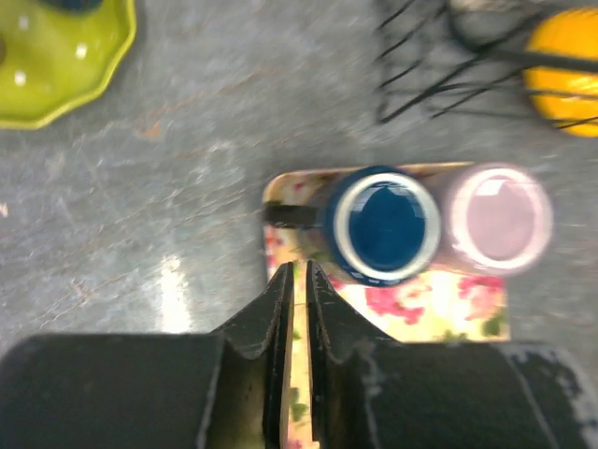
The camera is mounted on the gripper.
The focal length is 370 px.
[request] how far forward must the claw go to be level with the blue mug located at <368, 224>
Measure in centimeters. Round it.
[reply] 7 centimetres
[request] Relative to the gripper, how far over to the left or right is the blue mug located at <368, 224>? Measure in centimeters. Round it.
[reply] 4 centimetres right
